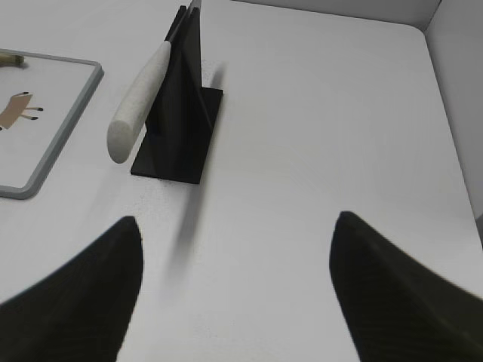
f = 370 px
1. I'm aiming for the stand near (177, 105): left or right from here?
Left.
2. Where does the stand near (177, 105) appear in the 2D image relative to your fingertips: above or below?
Above.
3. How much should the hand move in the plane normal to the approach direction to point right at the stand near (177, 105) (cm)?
5.8 centimeters left, 2.7 centimeters down.
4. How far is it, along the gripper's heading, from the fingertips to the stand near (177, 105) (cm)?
27.6 centimeters.
